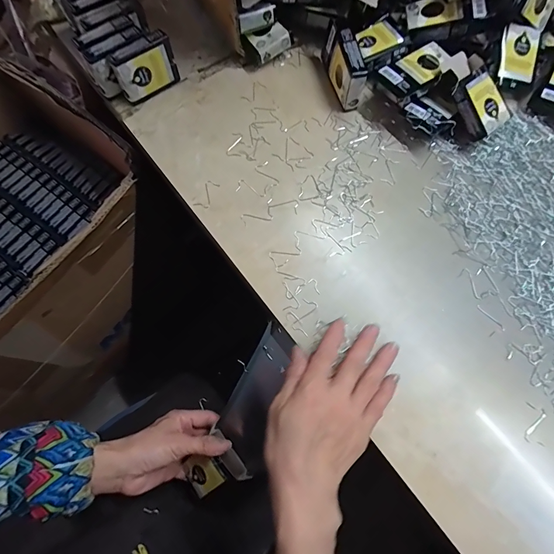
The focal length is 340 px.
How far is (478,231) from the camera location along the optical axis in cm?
38.7

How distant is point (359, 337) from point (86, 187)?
0.52m

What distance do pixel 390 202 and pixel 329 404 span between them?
0.24m

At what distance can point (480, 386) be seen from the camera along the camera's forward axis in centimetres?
33.4

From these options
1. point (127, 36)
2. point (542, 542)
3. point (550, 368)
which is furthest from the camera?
point (127, 36)

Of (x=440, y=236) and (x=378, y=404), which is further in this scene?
(x=440, y=236)

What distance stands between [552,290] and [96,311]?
61.3 centimetres

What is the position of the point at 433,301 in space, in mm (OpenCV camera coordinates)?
(165, 26, 360)

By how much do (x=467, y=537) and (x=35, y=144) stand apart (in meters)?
0.82

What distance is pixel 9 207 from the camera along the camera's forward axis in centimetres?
57.4

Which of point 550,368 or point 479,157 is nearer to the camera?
point 550,368

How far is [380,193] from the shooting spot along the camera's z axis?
0.40m

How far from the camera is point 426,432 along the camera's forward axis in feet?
1.04

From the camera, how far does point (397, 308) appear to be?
0.35 m

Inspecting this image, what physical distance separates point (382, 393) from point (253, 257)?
0.609ft

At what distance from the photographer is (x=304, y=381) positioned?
0.30 meters

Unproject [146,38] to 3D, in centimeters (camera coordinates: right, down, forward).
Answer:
(-15.2, -27.8, 39.9)

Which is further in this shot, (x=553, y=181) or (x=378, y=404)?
(x=553, y=181)

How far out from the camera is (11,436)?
33.3cm

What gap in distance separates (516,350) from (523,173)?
0.22 meters

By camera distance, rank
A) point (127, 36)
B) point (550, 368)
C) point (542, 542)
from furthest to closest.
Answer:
point (127, 36), point (550, 368), point (542, 542)

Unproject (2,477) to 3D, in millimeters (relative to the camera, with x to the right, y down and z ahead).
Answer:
(-239, 174, 297)

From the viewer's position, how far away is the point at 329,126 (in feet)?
1.41
